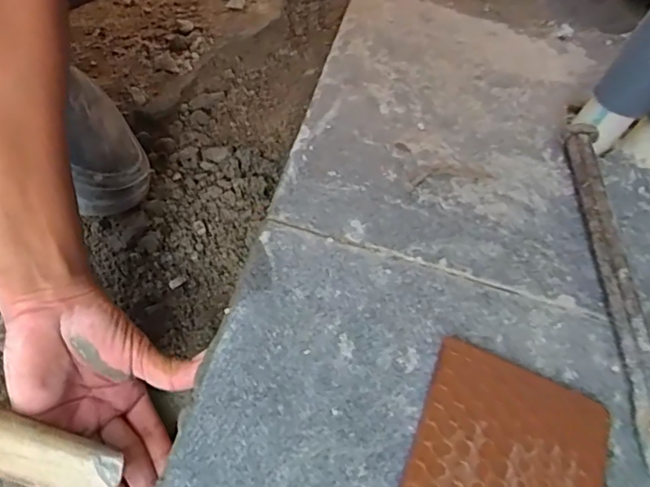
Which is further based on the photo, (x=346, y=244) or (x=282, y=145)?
(x=282, y=145)

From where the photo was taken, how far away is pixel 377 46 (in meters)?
0.478

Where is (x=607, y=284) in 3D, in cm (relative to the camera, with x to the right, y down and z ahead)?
(16.6, 2.4, 36.2)

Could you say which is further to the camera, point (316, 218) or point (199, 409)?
point (316, 218)

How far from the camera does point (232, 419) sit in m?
0.280

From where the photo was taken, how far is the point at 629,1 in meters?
0.594

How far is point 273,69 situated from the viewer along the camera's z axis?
1.965ft

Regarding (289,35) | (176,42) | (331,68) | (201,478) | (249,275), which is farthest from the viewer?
(289,35)

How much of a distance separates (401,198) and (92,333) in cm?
21.9

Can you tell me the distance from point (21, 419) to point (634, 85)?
0.432 m

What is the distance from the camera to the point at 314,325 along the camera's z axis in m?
0.318

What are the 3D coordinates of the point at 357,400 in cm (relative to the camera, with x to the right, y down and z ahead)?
(1.5, 8.3, 29.9)

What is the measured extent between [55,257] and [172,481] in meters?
0.146

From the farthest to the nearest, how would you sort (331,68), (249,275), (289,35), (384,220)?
(289,35) > (331,68) > (384,220) > (249,275)

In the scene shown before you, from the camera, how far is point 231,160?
503mm

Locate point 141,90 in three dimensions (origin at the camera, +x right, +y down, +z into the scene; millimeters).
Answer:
(-177, -148, 505)

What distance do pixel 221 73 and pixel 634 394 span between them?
1.444 ft

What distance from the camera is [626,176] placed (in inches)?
17.04

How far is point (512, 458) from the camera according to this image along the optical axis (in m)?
0.289

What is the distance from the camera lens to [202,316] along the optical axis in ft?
1.406

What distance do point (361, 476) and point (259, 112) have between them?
0.385 meters

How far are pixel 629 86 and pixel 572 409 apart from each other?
21.6 cm

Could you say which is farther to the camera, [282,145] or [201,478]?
[282,145]
